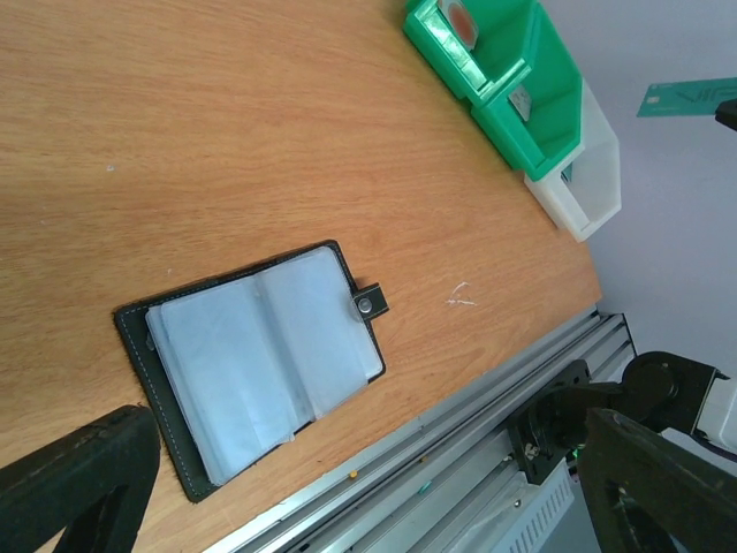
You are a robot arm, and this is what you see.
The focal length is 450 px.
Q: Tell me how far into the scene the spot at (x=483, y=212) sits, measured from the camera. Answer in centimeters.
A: 48.8 centimeters
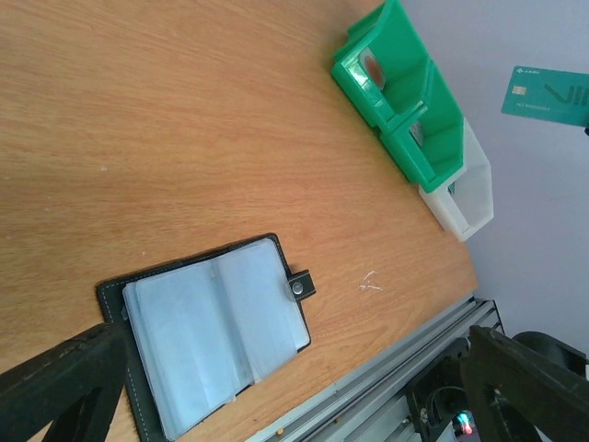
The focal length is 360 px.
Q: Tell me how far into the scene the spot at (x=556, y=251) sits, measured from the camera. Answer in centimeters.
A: 63.3 centimeters
